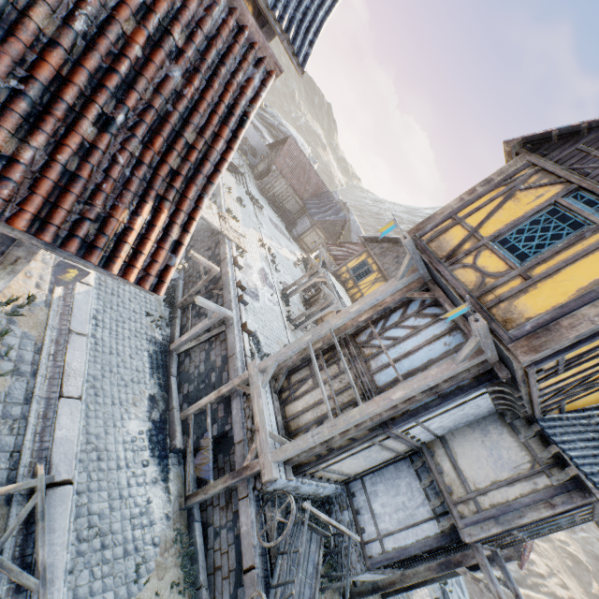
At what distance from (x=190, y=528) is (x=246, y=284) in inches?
364

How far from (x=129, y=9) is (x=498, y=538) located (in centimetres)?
1235

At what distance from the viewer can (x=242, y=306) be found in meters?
13.3

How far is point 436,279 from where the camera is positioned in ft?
25.4

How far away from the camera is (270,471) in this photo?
297 inches

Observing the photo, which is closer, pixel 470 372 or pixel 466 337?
pixel 470 372

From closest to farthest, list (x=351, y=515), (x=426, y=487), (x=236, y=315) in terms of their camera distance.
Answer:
(x=426, y=487), (x=351, y=515), (x=236, y=315)

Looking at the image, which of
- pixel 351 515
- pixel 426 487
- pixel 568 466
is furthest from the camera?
pixel 351 515

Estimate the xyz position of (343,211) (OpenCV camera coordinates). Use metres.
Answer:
(4.80, -9.64, 33.00)

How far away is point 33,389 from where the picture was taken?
5.19 m

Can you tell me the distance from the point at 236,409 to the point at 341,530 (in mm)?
4341

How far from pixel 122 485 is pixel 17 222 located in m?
7.83

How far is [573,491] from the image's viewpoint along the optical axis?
6695mm

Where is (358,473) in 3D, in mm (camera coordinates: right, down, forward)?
(1896, 5539, 9555)

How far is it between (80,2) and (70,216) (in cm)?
199

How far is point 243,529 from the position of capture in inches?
292

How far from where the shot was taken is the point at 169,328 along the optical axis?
13805 millimetres

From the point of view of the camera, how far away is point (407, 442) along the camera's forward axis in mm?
8289

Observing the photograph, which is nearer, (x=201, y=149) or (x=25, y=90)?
(x=25, y=90)

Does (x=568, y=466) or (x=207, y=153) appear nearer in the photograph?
(x=207, y=153)

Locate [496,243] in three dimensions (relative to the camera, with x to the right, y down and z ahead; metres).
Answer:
(4.05, -1.15, 6.16)

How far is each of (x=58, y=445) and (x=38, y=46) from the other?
5447 millimetres

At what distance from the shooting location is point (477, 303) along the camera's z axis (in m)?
5.73
